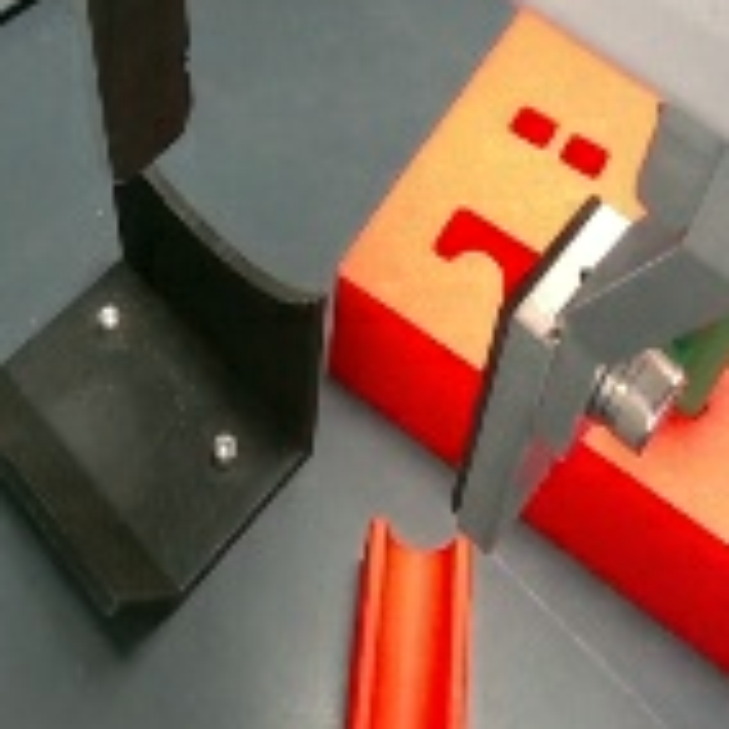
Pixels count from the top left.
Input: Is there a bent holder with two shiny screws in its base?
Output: Yes, there is.
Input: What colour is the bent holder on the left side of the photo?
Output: The bent holder is black.
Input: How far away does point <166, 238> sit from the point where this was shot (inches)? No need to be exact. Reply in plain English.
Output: Depth: 13 inches.
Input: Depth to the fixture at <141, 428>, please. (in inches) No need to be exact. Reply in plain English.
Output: Estimated at 13 inches.
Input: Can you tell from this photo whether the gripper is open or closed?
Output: No, too little of the gripper is clearly in view to tell whether it is open or closed.
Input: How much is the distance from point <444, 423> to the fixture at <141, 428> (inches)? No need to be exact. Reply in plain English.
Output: Around 5 inches.
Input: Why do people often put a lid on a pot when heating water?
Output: A lid keeps the heat in, so the water boils sooner.
